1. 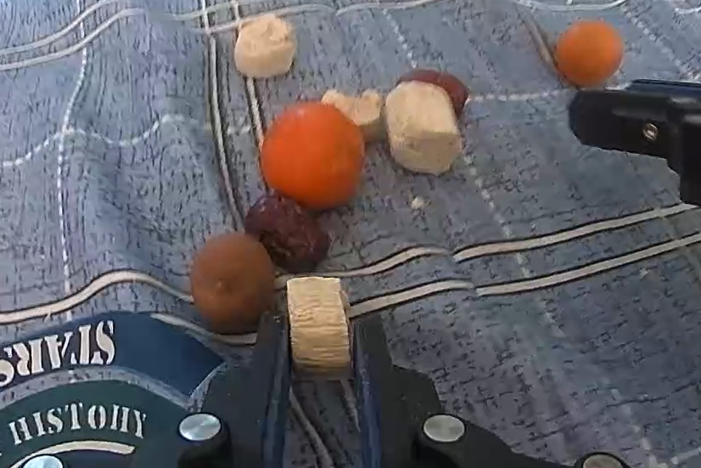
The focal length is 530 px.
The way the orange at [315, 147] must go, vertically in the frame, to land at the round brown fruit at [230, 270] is down.
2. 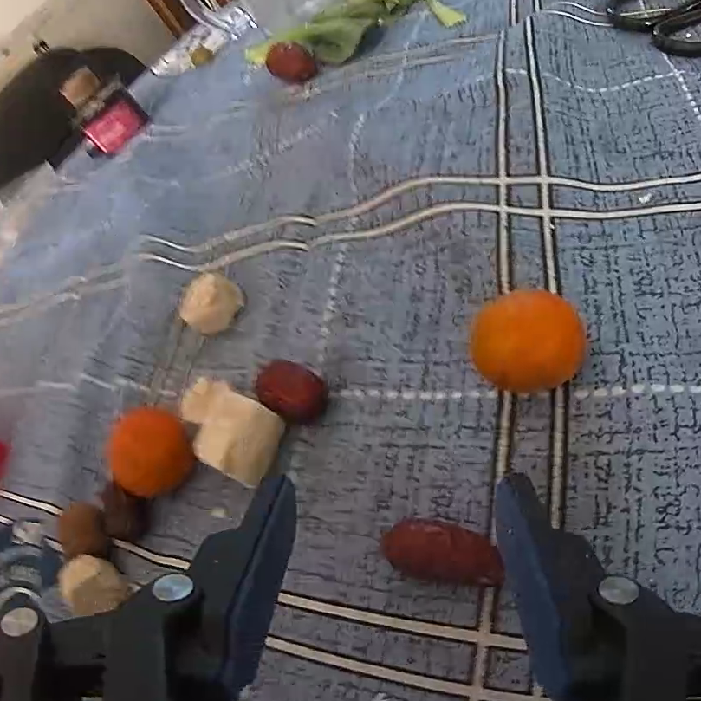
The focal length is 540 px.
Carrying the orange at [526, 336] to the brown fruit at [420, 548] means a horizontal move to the left in the frame.
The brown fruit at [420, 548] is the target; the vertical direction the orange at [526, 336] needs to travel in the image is down.
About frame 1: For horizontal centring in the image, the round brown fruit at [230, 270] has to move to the right.
